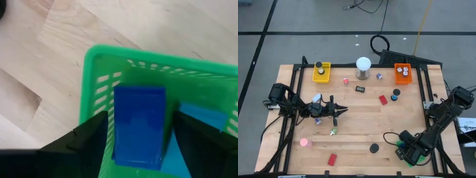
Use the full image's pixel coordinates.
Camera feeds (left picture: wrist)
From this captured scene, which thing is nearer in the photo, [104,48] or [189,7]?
[104,48]

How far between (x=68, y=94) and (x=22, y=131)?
7.4 centimetres

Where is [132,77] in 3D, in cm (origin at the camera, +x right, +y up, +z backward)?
(1.1, 1.0, -13.9)

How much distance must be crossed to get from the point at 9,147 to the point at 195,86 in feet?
0.687

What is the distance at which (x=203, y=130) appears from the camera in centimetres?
7.3

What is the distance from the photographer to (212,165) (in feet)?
0.210

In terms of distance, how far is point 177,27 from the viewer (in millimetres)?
126

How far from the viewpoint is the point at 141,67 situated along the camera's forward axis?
0.438ft

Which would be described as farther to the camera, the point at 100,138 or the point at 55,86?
the point at 55,86

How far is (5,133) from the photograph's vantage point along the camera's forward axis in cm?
18.4

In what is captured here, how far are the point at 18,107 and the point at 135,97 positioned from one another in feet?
0.451

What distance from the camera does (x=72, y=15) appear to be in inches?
5.52

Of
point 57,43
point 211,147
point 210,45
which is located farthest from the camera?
point 57,43

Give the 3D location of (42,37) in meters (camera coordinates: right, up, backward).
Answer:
(-0.071, 0.048, -0.150)

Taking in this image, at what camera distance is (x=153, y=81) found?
0.136 m

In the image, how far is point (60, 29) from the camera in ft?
0.476
